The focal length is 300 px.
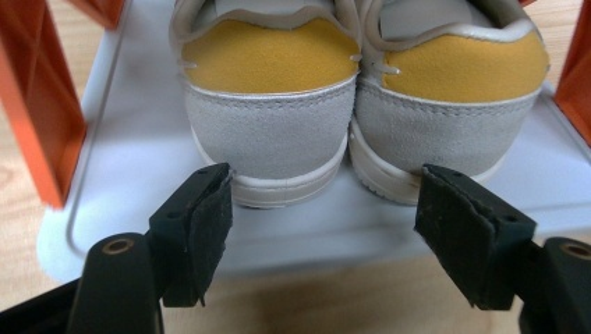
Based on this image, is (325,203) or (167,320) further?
(325,203)

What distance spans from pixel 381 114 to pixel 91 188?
0.375ft

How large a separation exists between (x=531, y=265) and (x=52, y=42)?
0.165 meters

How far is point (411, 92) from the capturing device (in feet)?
0.270

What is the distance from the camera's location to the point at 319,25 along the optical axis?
0.244 ft

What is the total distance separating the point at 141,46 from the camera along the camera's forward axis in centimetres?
16.6

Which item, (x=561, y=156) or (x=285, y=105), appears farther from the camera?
(x=561, y=156)

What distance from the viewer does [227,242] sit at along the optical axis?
0.113 m

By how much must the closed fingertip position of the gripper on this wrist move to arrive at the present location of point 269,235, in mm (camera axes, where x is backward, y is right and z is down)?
(-2, -20, 19)

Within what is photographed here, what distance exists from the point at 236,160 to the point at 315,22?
0.044m

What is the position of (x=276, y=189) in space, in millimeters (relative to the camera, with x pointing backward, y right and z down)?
(-97, -6, 7)

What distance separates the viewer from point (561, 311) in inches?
1.99

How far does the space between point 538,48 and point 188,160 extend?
12.6 centimetres

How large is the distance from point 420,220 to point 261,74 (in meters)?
0.064

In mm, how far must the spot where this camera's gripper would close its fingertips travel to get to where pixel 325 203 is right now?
13

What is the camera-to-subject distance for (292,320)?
0.354 ft

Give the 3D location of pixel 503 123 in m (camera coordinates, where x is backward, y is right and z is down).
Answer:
(-0.086, 0.060, -0.013)

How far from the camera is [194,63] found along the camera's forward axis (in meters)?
0.079

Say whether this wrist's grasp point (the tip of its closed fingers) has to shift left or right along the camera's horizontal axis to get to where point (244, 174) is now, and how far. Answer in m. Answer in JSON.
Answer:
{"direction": "left", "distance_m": 0.026}

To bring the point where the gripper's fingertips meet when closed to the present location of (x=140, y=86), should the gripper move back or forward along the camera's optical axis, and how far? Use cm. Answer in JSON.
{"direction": "forward", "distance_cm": 3.8}

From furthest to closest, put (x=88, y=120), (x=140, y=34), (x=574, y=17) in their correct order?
1. (x=574, y=17)
2. (x=140, y=34)
3. (x=88, y=120)

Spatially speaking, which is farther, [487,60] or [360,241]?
[360,241]

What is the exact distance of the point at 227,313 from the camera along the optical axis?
108 mm

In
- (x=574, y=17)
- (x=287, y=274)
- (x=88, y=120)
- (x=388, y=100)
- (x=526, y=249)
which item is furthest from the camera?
(x=574, y=17)

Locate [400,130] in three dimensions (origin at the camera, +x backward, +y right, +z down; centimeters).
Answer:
(-9.0, 3.1, -1.1)

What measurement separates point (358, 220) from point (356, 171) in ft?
0.069

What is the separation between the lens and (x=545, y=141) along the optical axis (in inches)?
5.71
